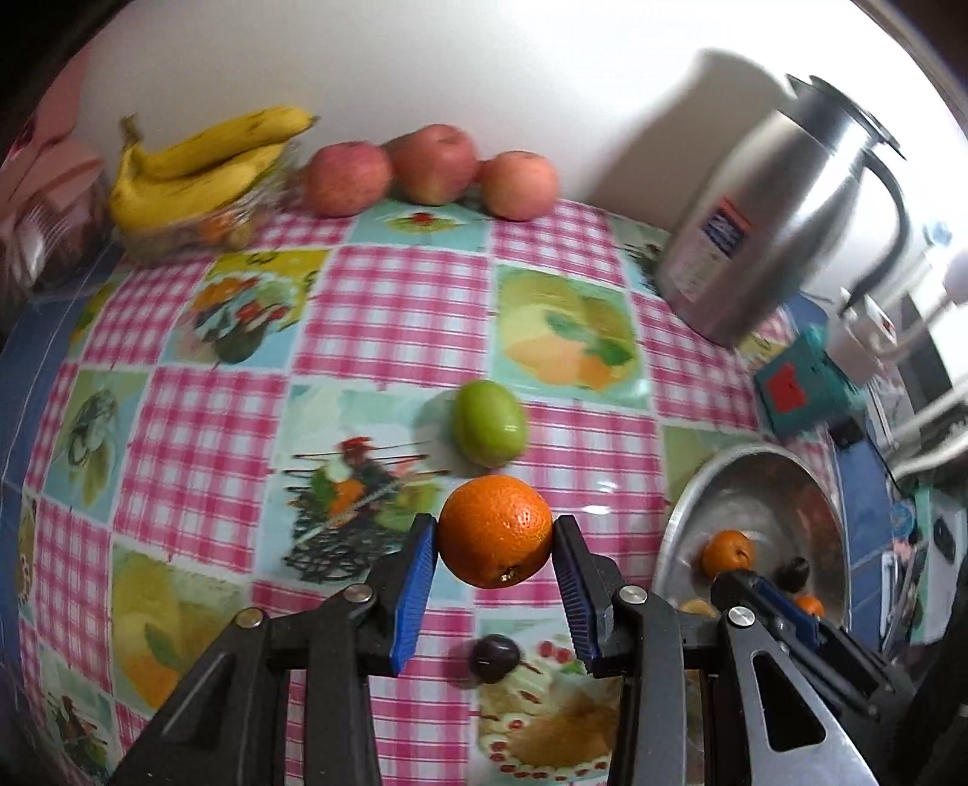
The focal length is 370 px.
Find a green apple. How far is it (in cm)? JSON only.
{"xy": [489, 424], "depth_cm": 18.5}
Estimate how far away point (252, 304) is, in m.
0.221
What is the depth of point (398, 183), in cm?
28.0
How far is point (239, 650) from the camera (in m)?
0.053
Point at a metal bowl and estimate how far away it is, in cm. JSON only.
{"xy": [757, 490], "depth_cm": 23.1}
